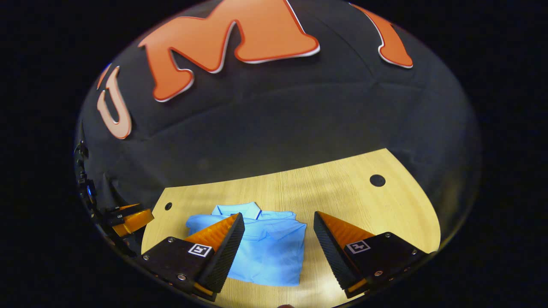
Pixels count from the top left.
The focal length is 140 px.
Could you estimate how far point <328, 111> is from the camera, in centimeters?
Depth: 28.1 centimeters.
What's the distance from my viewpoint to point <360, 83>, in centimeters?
It's roughly 21.3 centimeters from the lens.
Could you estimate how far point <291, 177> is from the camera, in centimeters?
Maybe 44.1 centimeters.
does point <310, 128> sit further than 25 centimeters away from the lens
Yes.
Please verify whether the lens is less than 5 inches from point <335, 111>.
No.
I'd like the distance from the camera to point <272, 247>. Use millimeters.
Maybe 251 millimeters.
